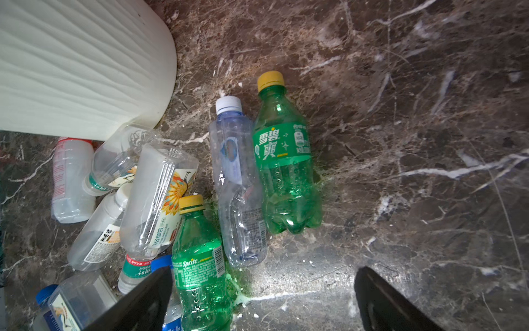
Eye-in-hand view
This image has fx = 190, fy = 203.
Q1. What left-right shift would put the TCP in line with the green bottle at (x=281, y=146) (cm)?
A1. 1.8 centimeters right

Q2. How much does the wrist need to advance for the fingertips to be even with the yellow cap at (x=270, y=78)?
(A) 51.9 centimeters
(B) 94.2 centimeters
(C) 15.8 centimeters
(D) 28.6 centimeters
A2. C

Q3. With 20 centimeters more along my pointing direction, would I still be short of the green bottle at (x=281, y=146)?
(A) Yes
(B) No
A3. B

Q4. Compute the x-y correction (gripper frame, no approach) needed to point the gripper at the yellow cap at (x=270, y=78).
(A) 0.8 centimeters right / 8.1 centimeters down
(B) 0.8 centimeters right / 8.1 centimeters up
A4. B

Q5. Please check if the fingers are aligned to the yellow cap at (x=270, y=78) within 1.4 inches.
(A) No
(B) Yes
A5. A

